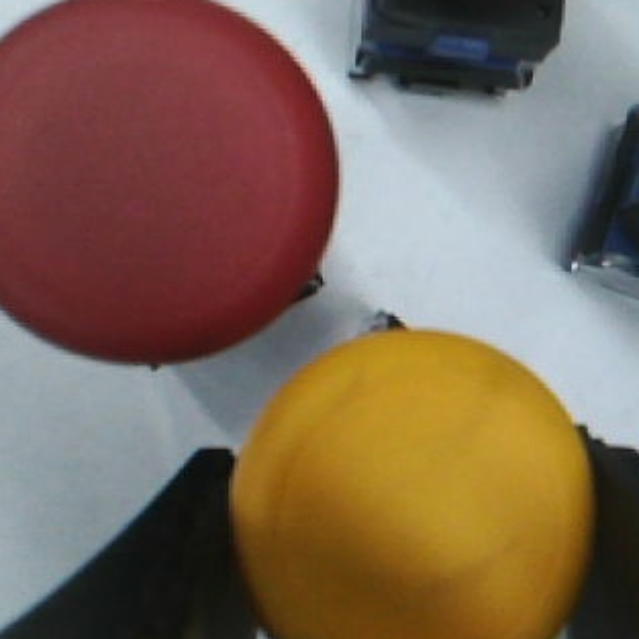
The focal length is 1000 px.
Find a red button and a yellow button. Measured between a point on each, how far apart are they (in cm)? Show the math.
Red button: at (141, 158), depth ≈ 9.7 cm
Yellow button: at (413, 495), depth ≈ 10.3 cm
Difference across the image ≈ 4.3 cm
Depth difference = 10.3 − 9.7 = 0.6 cm
Straight-line distance = √(difference across the image² + depth difference²) = √(4.3² + 0.6²) = 4.3 cm
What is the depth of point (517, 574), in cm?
10.4
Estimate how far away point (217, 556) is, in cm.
10.2
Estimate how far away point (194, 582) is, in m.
0.09
